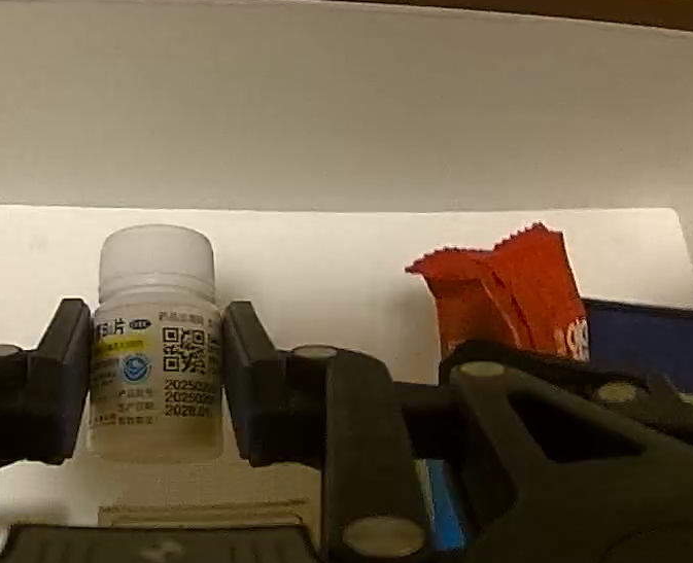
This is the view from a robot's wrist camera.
Looking at this photo, what's the depth of the small pill bottle seen at x=152, y=352 (inches)? -> 5
Could you estimate how far the open white box seen at x=263, y=85 is from the camera (inches)? -> 6
Guess how far the spot at pixel x=251, y=252 is from the lens. Give it in inches. -> 8
Compute the depth of the spot at pixel x=144, y=363 in camera coordinates. Give it in inches. -> 5
Does the spot at pixel x=515, y=444 appear closer to the camera than the spot at pixel x=652, y=9 in this picture? (Y/N) -> Y.
